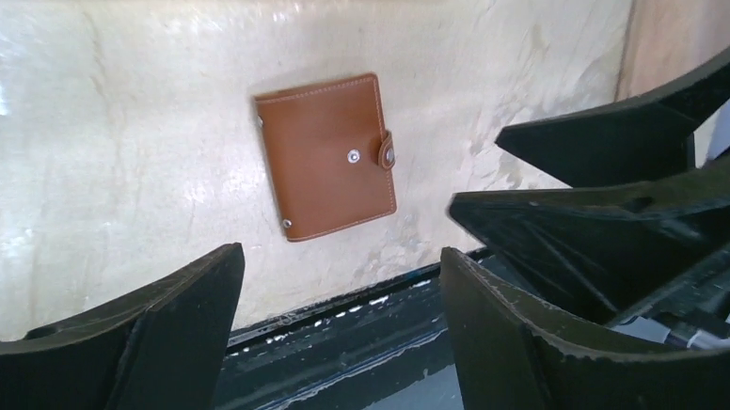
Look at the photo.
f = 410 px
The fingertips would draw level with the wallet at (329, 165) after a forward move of 0.113 m.
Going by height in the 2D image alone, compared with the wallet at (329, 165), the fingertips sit lower.
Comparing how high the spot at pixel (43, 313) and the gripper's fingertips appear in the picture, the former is lower.
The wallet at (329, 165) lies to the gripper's left.
